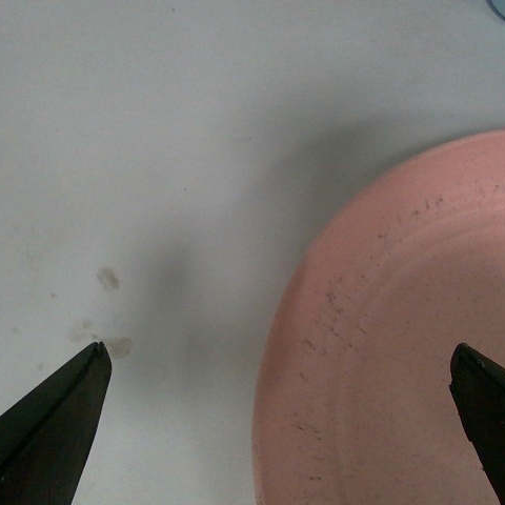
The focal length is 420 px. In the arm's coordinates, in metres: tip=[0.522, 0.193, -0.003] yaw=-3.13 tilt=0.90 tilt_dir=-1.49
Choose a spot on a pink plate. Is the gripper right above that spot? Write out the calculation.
Pink plate: at (448, 255)
Spot straight below the gripper: (266, 365)
Error right in the picture ≈ 0.075 m
Error up in the picture ≈ 0.046 m
Picture right, in the arm's axes = (cos(yaw), sin(yaw)) = (cos(-3.13), sin(-3.13)) = (-1.000, -0.012)
Picture up, in the arm's axes = (-sin(yaw), cos(yaw)) = (0.012, -1.000)
Move = error right × picture right + error up × picture up = 0.075 × (-1.000, -0.012) + 0.046 × (0.012, -1.000) = (-0.074, -0.047) m
Goal = tip + move = (0.522, 0.193) + (-0.074, -0.047) = (0.448, 0.146) m
Length of the move = √((-0.074)² + (-0.047)²) = 0.088 m
Lined up (within 0.02 m)? 0.088 ≥ 0.02, so no
